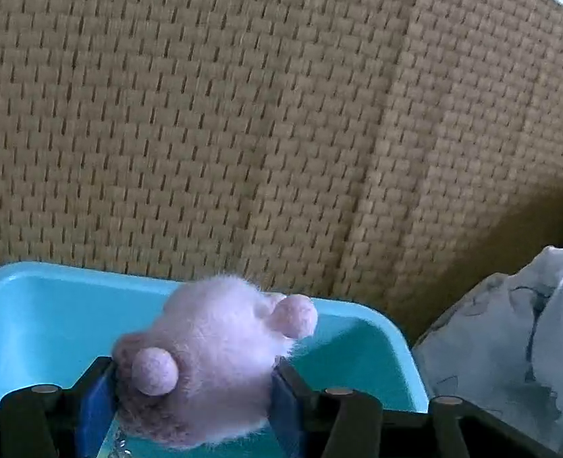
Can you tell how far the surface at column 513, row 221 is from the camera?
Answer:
18.6in
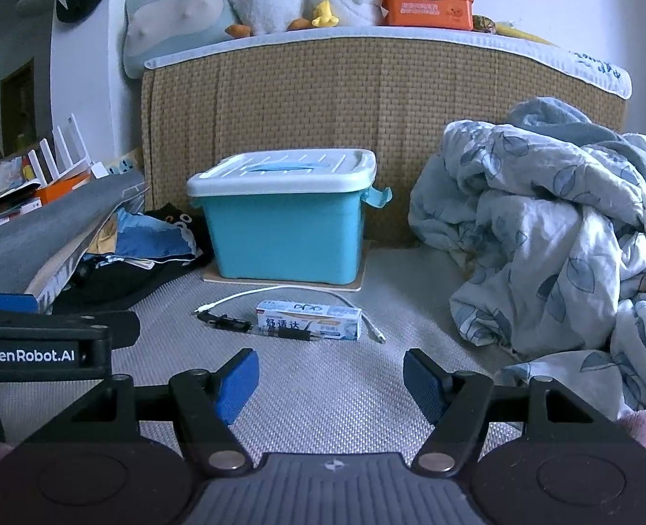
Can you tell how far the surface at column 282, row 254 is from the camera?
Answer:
20.0in
